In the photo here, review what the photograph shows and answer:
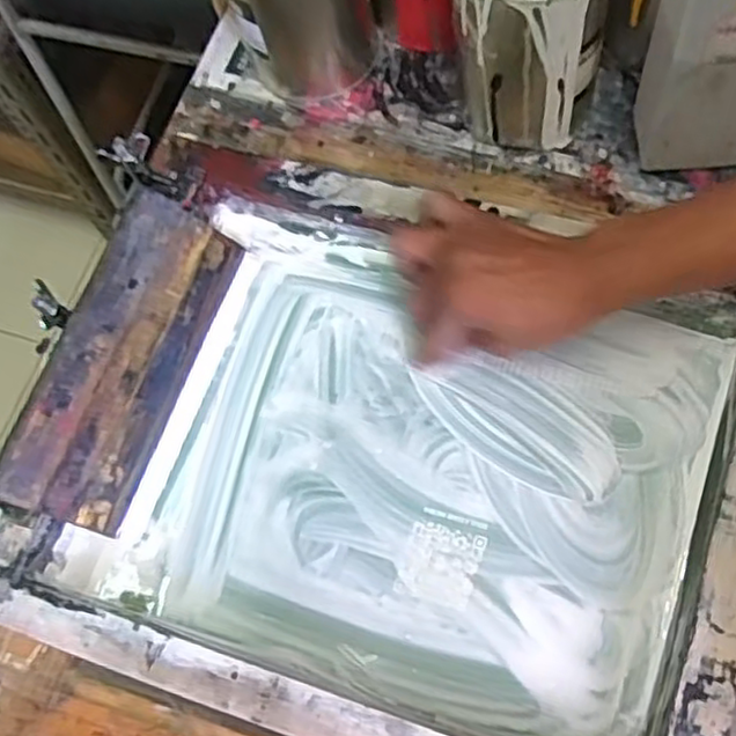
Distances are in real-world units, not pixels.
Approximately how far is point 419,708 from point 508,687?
56 mm

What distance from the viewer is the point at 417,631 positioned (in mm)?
461

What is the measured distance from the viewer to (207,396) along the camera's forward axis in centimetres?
56.8

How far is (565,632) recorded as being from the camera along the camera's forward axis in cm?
43.6

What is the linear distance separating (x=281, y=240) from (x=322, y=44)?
0.16 metres

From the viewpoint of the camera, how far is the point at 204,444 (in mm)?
554

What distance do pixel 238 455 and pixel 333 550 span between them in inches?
3.98

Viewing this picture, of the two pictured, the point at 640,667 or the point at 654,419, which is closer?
the point at 640,667

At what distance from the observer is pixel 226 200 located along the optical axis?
0.61m

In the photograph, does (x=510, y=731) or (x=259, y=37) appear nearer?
(x=510, y=731)

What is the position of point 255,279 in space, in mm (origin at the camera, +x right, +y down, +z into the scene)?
(-80, -63, 592)

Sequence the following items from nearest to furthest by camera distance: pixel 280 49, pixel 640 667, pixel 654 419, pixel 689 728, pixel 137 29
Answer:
pixel 689 728
pixel 640 667
pixel 654 419
pixel 280 49
pixel 137 29

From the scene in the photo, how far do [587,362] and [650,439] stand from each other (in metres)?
0.07

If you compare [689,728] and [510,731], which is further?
[510,731]

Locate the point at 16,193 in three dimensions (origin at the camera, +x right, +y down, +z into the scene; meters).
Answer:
(-0.618, -0.303, 1.514)

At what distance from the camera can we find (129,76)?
3.969 ft

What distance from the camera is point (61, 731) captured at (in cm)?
50.4

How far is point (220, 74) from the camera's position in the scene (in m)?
0.68

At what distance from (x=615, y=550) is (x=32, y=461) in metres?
0.36

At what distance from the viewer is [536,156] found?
607 mm

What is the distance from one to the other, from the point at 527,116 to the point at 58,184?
1101 millimetres

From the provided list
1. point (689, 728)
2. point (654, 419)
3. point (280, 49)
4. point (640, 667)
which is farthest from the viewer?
point (280, 49)

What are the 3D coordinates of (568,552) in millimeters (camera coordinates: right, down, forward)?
(126, 116, 456)
